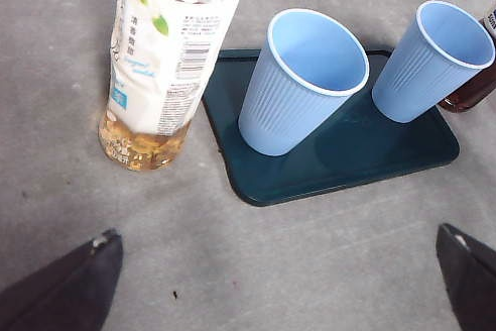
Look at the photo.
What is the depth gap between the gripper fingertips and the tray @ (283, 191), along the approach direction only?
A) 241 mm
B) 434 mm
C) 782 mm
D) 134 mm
A
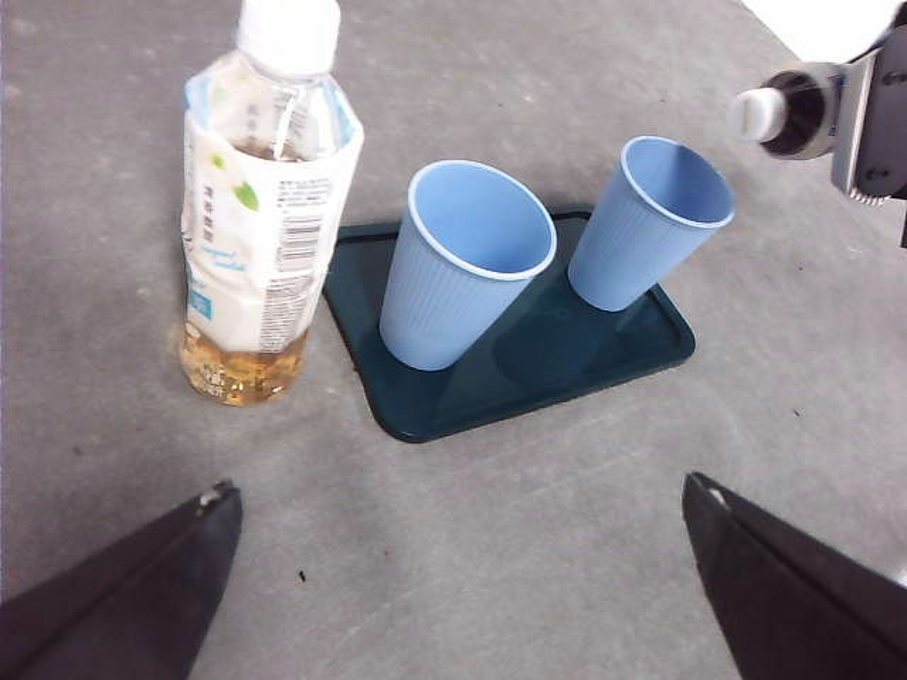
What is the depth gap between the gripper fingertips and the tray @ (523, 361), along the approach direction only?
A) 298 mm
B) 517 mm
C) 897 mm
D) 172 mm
A
